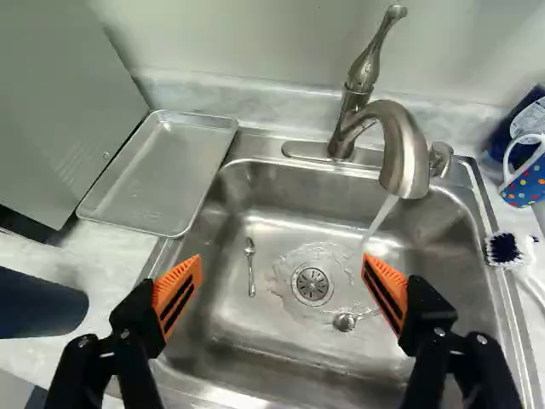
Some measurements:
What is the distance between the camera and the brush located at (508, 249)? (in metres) That's 0.321 m.
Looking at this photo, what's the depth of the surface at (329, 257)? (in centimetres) Roughly 56.8 cm from the viewpoint.
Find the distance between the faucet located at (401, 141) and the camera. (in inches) Approximately 8.5 in.
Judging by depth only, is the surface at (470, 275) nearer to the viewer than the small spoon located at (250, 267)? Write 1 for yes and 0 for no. 1
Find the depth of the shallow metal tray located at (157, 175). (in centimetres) The shallow metal tray located at (157, 175) sits about 45.3 cm away.
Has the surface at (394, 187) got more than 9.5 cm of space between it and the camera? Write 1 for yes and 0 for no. 1
